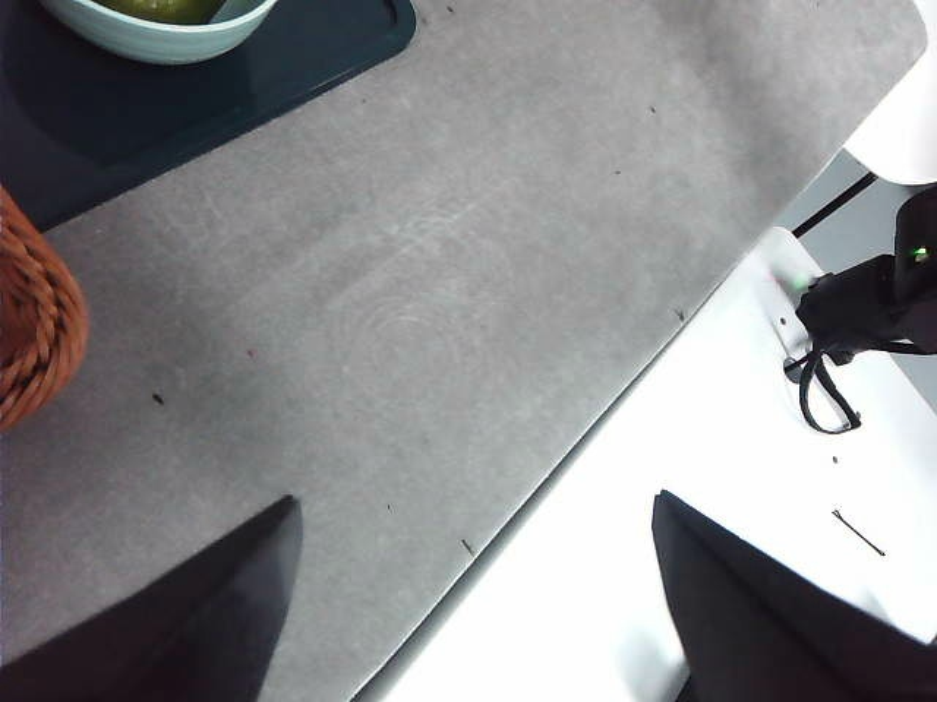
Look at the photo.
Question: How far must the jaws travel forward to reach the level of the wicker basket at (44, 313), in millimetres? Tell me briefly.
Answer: Roughly 104 mm.

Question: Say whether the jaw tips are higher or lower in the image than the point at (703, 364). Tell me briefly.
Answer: The jaw tips are lower in the image.

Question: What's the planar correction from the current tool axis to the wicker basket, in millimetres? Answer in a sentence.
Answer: Move 143 mm to the left and 6 mm up.

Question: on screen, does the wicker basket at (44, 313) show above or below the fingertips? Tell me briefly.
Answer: The wicker basket at (44, 313) appears above the fingertips in the shot.

